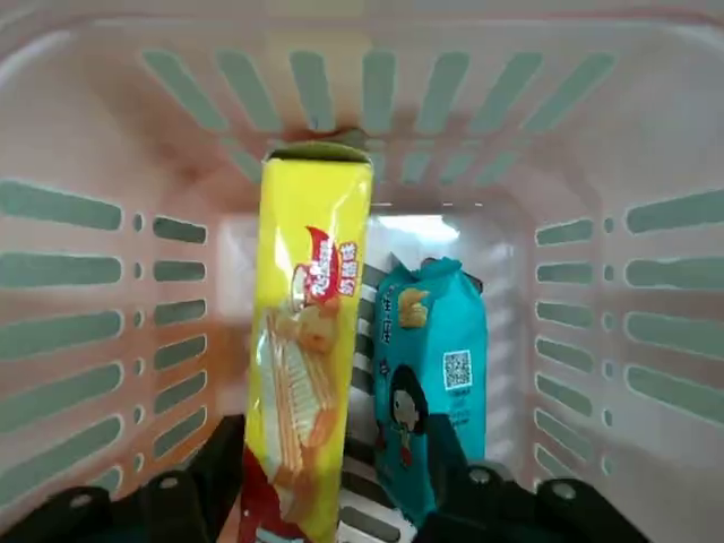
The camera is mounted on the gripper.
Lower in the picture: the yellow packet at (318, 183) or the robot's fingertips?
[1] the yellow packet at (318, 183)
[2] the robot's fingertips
2

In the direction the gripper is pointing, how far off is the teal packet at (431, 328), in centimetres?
1.9 centimetres

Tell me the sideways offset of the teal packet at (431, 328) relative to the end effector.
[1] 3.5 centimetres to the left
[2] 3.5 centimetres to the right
2

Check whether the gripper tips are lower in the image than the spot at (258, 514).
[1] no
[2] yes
1

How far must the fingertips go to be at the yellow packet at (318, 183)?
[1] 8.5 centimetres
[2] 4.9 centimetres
1

